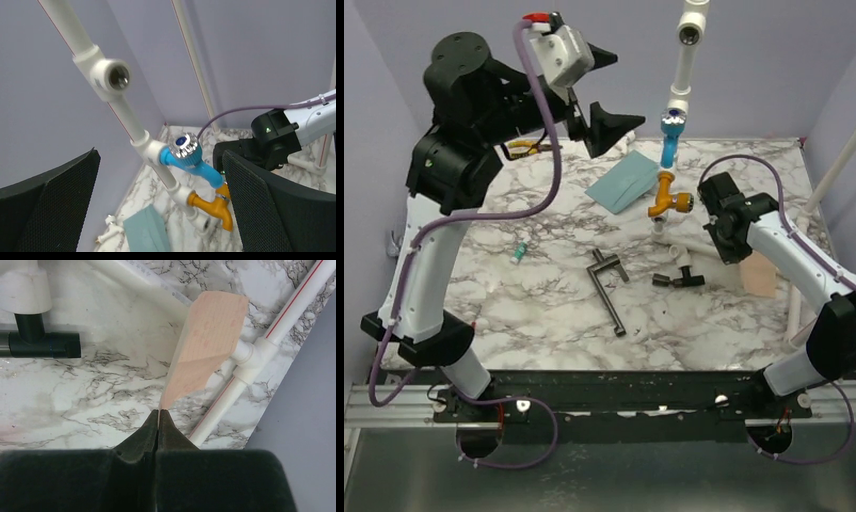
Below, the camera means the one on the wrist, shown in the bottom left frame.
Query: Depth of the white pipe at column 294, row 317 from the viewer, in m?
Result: roughly 0.281 m
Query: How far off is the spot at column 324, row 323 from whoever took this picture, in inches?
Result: roughly 14.2 in
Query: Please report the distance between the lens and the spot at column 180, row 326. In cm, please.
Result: roughly 25.3 cm
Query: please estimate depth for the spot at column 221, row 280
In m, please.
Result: roughly 0.241 m
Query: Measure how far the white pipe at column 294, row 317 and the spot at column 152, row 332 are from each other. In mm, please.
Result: roughly 199 mm
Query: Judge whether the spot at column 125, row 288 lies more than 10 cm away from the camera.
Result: yes
